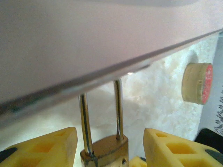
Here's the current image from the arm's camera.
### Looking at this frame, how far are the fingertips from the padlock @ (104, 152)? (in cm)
1.3 centimeters

